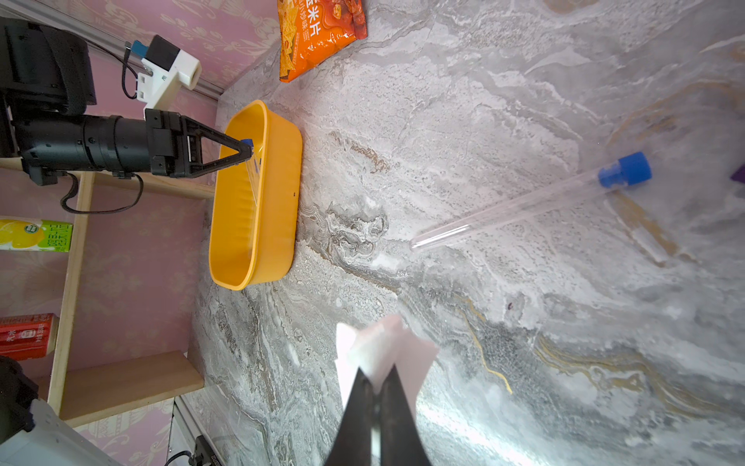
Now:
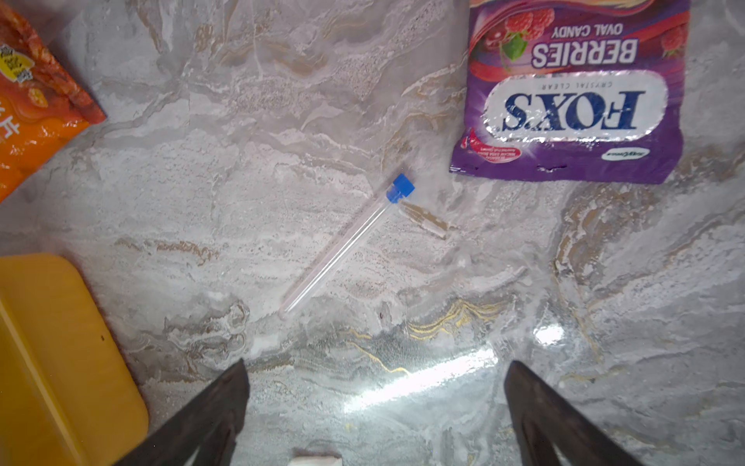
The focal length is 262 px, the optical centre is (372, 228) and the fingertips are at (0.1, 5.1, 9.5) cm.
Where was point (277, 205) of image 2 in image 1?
[459, 144]
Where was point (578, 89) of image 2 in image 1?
out of view
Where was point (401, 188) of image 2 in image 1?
[628, 169]
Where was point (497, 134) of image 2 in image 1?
out of view
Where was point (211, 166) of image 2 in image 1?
[420, 92]
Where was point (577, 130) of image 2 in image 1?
out of view
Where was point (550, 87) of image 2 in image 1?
out of view
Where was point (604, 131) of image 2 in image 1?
out of view
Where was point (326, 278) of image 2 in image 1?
[469, 235]
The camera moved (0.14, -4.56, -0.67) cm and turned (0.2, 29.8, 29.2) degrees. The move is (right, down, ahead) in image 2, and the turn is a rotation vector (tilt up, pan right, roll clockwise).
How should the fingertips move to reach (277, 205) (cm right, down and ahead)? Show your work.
In image 1: (459, 144)
Lens distortion: small, but non-square pixels can throw off triangulation
Estimated depth ≈ 23.3 cm
Right of the camera ≈ -8.5 cm
Down from the camera ≈ -1.9 cm
From the fingertips = (right, down, depth) − fingertips = (-8.5, -1.9, 23.3) − (0.1, 5.1, 9.5) = (-8.6, -7.0, 13.8) cm
Between the fingers? no
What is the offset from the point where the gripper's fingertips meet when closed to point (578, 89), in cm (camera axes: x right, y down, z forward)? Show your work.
In image 1: out of view, so can't triangulate
Estimated depth ≈ 15.2 cm
Right of the camera ≈ 12.0 cm
Down from the camera ≈ -7.5 cm
From the fingertips = (right, down, depth) − fingertips = (12.0, -7.5, 15.2) − (0.1, 5.1, 9.5) = (11.9, -12.6, 5.7) cm
Between the fingers? no
